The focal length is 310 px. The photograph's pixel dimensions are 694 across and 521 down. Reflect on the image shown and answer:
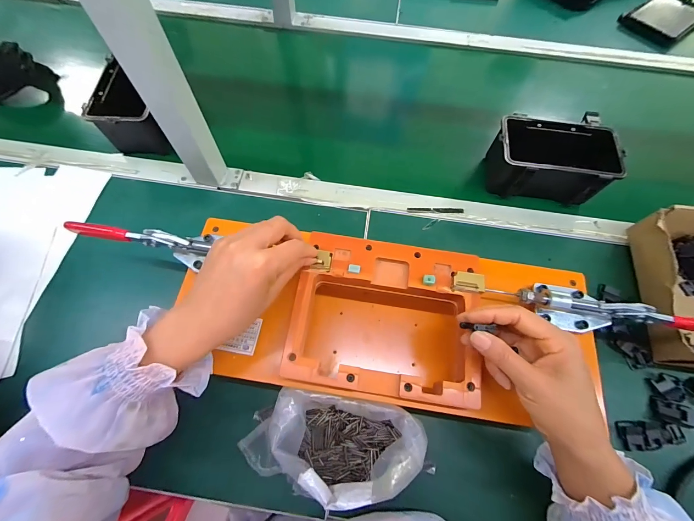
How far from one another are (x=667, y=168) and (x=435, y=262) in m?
2.159

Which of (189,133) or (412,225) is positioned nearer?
(189,133)

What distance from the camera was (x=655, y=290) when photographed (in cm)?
40.2

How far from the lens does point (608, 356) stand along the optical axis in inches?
16.53

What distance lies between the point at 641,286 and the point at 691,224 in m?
0.110

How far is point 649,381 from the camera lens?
0.400m

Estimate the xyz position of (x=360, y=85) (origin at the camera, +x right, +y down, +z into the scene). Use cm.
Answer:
(6.4, -82.9, 145.8)

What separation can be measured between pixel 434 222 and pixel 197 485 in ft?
1.527

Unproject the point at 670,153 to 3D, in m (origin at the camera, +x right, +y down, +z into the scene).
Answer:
(1.679, -0.554, 1.594)

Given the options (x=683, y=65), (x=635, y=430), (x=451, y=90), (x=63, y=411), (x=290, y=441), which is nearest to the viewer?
(x=63, y=411)

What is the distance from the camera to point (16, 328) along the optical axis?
40.6 cm

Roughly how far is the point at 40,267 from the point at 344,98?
4.561 ft

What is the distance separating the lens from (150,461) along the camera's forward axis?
0.333 m

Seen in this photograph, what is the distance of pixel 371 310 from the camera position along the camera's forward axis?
1.356ft

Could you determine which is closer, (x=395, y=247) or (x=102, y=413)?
(x=102, y=413)

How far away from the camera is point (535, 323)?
0.269 meters

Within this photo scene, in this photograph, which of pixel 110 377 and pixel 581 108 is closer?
pixel 110 377

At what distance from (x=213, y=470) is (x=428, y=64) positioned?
1.582 m

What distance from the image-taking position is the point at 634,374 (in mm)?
405

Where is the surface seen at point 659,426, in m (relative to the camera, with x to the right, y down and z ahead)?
(0.383, 0.203, 0.376)

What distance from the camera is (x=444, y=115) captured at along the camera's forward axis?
146.3cm

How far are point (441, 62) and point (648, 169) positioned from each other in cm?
140.2

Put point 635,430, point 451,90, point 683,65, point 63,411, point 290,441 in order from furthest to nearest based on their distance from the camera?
1. point 451,90
2. point 683,65
3. point 635,430
4. point 290,441
5. point 63,411
